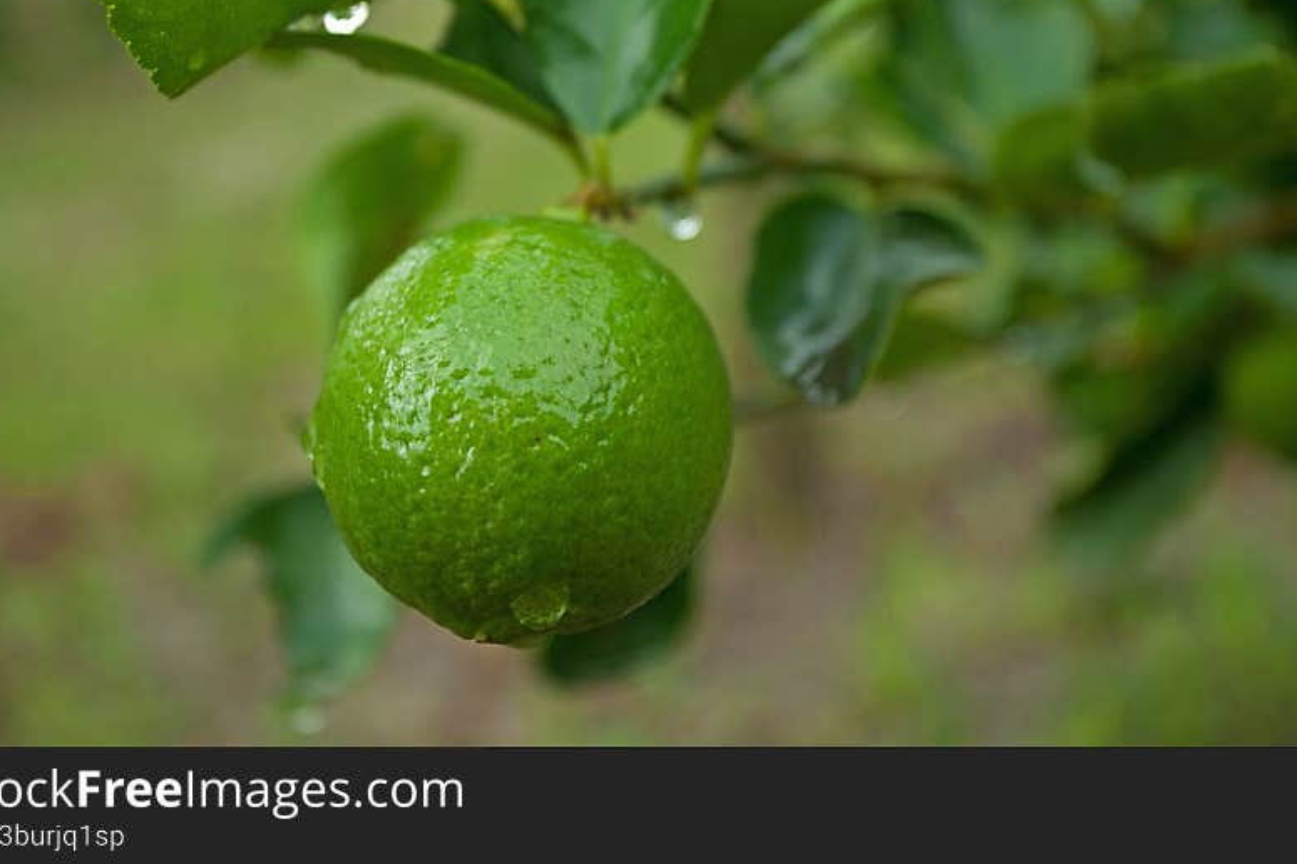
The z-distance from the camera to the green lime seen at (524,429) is 0.250 m.
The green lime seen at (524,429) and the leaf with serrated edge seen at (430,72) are 0.056 m apart.
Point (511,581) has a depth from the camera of 0.251 m.
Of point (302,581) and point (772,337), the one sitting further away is point (302,581).
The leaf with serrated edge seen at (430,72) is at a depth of 0.285 m.
